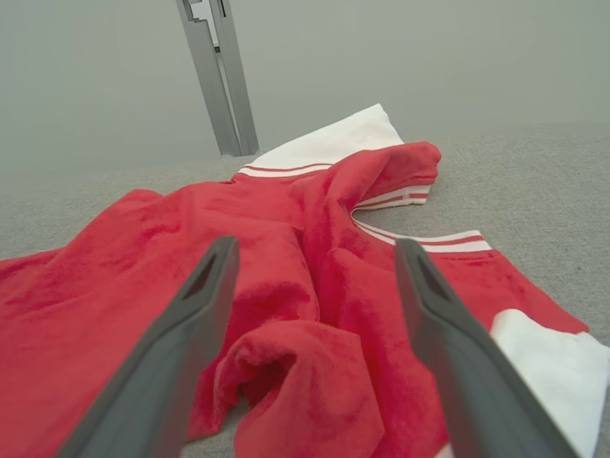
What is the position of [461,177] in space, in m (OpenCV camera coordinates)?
(0.128, -0.042, 0.320)

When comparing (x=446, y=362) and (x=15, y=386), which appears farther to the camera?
(x=15, y=386)

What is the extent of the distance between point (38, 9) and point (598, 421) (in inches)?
31.69

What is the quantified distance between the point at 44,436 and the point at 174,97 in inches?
23.54

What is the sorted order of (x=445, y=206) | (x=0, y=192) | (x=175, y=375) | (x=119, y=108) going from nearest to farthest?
(x=175, y=375)
(x=445, y=206)
(x=0, y=192)
(x=119, y=108)

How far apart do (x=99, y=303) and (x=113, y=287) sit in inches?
0.50

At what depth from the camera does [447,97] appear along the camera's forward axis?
0.656 metres

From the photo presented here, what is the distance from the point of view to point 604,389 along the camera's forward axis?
150mm

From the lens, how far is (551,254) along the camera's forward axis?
23.7 cm

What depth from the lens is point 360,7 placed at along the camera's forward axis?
580mm

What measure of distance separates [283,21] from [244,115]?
0.170 metres

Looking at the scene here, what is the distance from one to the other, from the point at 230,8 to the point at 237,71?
94 millimetres

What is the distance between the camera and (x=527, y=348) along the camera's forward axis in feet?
0.530

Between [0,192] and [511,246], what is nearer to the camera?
[511,246]

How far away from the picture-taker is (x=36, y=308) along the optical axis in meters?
0.239

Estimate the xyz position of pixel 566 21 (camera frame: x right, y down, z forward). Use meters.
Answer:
(0.402, -0.318, 0.583)

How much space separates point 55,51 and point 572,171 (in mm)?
744

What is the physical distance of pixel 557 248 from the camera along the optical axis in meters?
0.240

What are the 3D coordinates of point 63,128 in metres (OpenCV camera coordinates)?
(-0.444, -0.184, 0.706)

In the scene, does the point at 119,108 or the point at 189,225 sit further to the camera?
the point at 119,108

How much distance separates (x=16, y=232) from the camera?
33.0 centimetres

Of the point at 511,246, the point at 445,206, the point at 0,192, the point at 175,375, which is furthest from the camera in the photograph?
the point at 0,192

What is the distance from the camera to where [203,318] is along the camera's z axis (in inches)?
3.27
